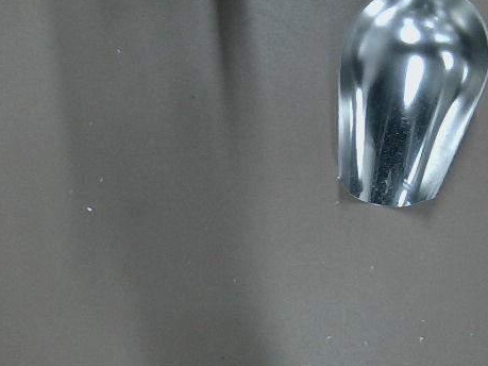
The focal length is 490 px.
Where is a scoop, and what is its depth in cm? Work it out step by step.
Position in the image: (416, 51)
Opposite edges: (339, 72), (486, 78)
Size in the image = sqrt((486 - 339)^2 + (78 - 72)^2) = 147 px
Real size: about 9.6 cm
Depth = focal length * real size / size in the image = 490 * 9.6 / 147 = 32.0 cm
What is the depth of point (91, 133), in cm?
36.2
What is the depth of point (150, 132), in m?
0.36
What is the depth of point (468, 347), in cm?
35.7
